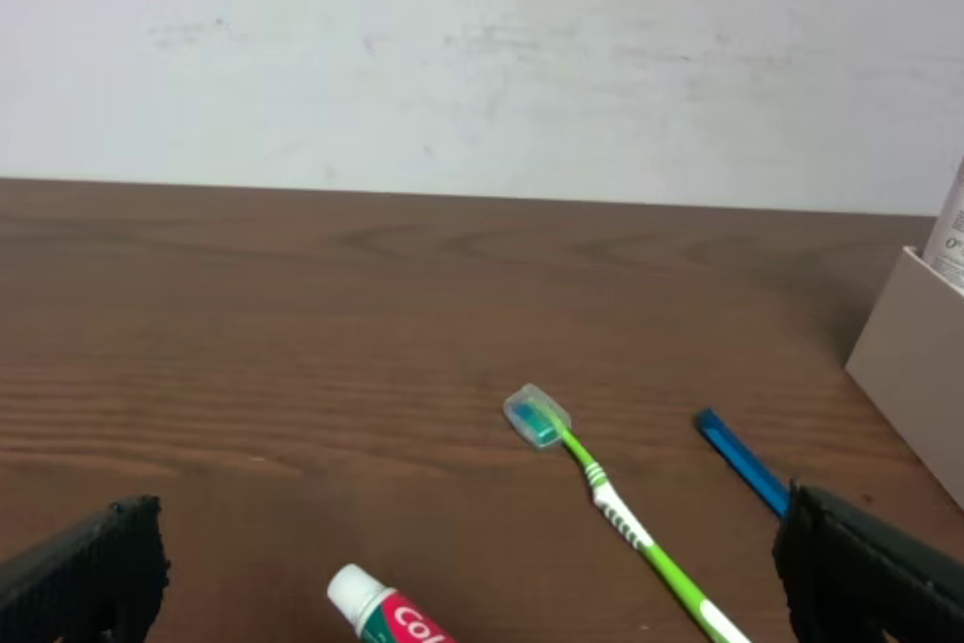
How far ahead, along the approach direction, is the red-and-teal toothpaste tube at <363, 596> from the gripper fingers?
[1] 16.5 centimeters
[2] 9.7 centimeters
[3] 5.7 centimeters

2

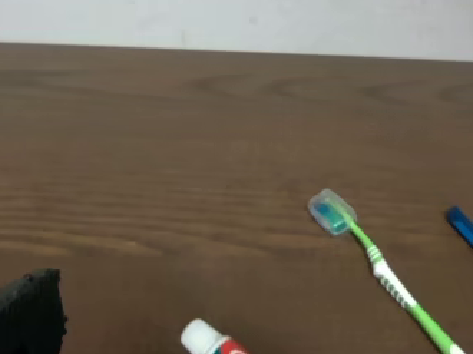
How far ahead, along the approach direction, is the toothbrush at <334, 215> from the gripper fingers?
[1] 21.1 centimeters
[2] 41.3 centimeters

1

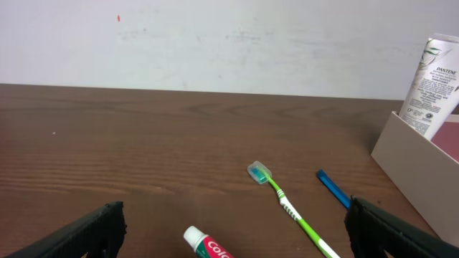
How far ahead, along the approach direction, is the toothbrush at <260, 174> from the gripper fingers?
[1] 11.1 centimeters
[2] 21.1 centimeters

2

